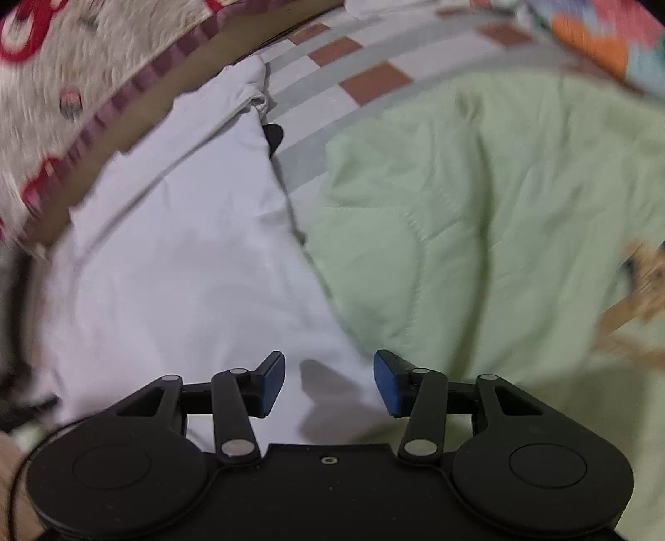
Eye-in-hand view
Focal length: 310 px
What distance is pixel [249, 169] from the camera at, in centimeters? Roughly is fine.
31 cm
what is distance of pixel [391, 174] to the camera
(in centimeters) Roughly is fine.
16 cm
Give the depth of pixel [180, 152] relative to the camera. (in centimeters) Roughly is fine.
38 cm
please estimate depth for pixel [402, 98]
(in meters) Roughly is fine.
0.28 m
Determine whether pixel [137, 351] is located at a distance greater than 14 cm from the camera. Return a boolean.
true
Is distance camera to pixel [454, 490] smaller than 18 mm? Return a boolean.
false
